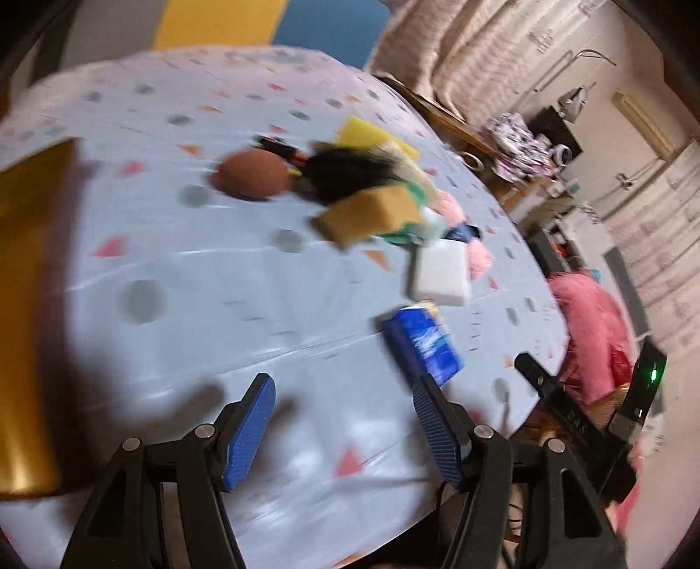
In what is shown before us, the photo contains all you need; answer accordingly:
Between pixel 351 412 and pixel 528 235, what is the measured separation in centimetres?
300.0

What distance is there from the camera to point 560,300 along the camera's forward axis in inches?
29.85

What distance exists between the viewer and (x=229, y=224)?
21.7cm

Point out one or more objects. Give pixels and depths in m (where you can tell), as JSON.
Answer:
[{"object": "gold box", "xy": [31, 307]}, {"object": "yellow sponge", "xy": [365, 134], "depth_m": 0.296}, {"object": "brown ball", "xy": [252, 175], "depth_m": 0.217}, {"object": "white block", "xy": [440, 276], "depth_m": 0.282}, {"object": "ochre sponge", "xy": [372, 215], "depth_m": 0.233}, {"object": "blue box", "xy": [422, 346], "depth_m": 0.219}]

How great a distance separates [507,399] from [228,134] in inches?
19.36

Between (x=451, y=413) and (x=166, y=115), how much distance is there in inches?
17.66

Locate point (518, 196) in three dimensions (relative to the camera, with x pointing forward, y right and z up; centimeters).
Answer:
(173.2, 142.5, 89.4)

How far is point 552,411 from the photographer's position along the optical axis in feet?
0.484

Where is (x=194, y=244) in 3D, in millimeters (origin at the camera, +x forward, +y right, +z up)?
(191, -122, 50)

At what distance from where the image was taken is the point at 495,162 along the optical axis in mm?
1364

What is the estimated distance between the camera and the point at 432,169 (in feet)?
1.559

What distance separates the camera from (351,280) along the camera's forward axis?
25.5 cm

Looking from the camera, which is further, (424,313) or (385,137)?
(385,137)

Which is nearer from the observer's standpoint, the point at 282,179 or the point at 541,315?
the point at 282,179

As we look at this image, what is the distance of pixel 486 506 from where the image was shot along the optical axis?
1.73 inches

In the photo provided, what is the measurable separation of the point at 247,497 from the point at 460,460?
0.450ft

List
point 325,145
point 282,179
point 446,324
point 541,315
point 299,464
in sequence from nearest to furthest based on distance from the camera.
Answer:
1. point 299,464
2. point 282,179
3. point 446,324
4. point 325,145
5. point 541,315

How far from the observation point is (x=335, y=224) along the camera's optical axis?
0.856 feet
